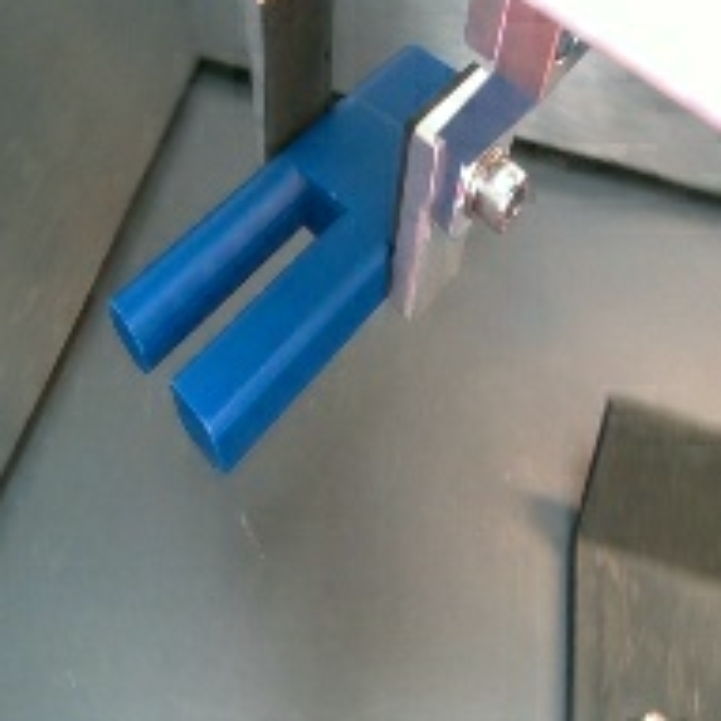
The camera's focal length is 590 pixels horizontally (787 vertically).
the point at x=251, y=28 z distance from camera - 13.8 cm
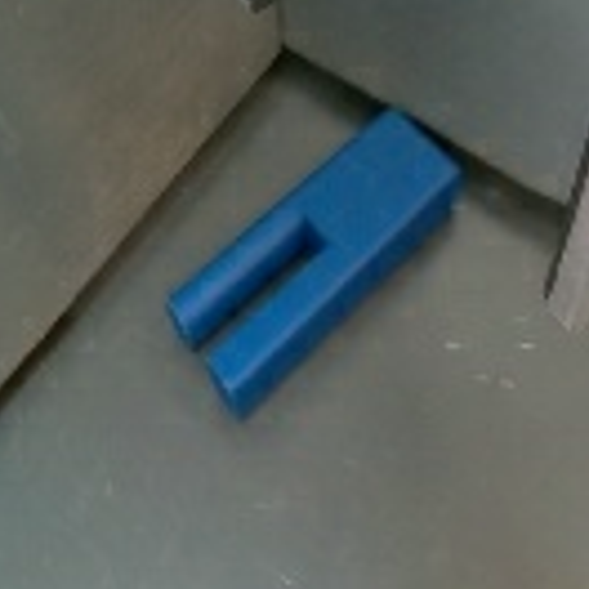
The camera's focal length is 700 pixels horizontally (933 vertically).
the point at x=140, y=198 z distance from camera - 25.4 cm
